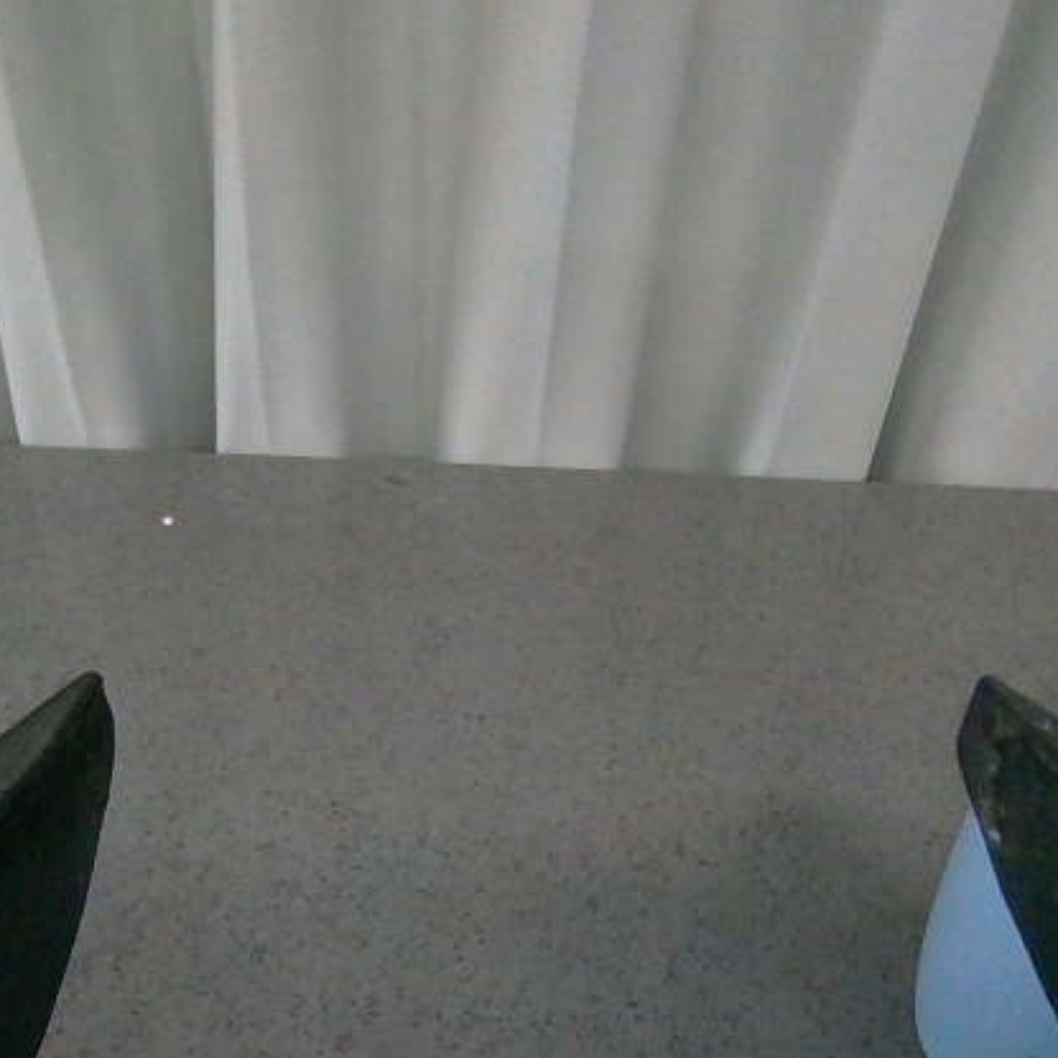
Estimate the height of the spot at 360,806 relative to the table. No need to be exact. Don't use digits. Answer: zero millimetres
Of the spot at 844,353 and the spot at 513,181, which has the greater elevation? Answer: the spot at 513,181
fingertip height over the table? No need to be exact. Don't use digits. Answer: two hundred sixty-nine millimetres
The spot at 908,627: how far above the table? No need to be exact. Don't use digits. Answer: zero millimetres
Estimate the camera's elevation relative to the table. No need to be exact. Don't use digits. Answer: three hundred forty millimetres
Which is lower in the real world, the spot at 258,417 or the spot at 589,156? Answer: the spot at 258,417
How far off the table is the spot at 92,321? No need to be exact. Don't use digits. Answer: ninety-seven millimetres
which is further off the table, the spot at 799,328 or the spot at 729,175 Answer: the spot at 729,175
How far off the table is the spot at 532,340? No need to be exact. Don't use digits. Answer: ninety-six millimetres
